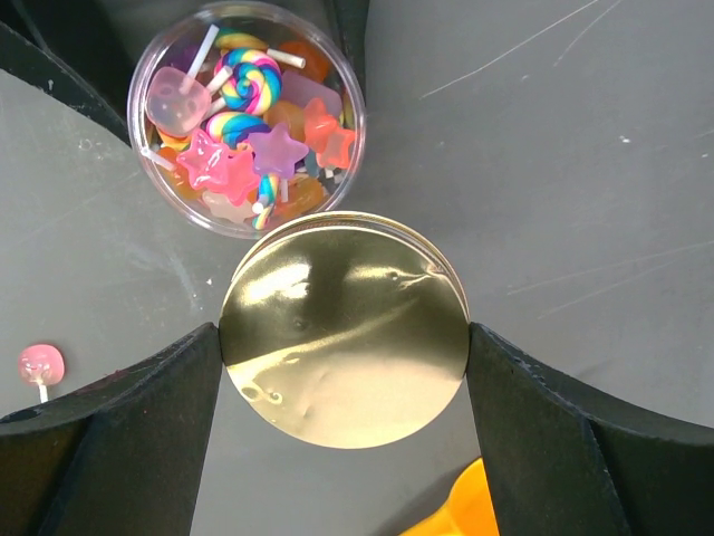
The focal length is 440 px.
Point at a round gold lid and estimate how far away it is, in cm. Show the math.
Location: (344, 329)
Opposite edges: (219, 329), (469, 329)
Size in the image = 469 - 219 = 250 px
Real size: about 8.0 cm
Depth = focal length * real size / size in the image = 440 * 8.0 / 250 = 14.1 cm
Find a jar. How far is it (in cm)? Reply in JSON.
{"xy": [245, 117], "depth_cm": 15.9}
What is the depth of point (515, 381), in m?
0.103
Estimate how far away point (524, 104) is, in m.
0.227
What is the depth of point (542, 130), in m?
0.233
